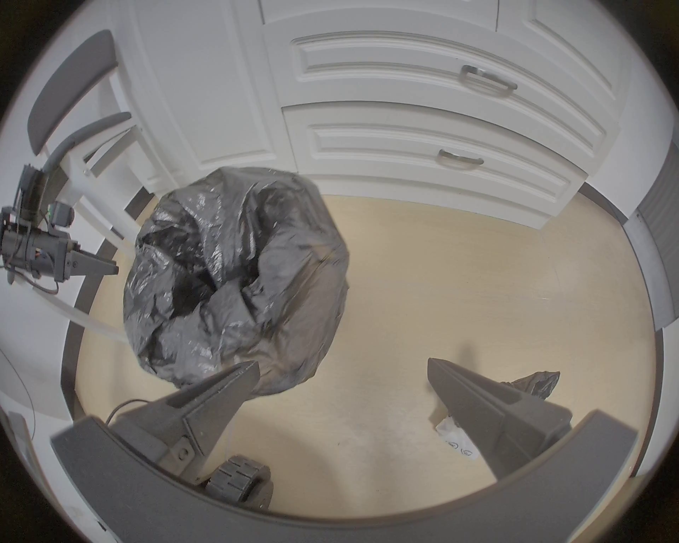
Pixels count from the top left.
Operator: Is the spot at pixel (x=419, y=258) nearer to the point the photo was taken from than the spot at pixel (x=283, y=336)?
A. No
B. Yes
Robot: A. No
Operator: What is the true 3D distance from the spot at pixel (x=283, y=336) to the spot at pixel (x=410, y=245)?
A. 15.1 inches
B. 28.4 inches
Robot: A. 15.1 inches
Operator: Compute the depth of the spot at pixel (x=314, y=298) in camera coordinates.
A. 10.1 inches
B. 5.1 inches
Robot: B. 5.1 inches
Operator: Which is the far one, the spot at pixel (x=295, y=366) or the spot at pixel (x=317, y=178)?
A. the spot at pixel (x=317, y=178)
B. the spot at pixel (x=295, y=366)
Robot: A. the spot at pixel (x=317, y=178)
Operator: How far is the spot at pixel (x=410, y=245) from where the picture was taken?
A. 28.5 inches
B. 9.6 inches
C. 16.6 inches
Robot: C. 16.6 inches
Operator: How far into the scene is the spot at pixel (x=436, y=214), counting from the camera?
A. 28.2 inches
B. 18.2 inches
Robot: B. 18.2 inches
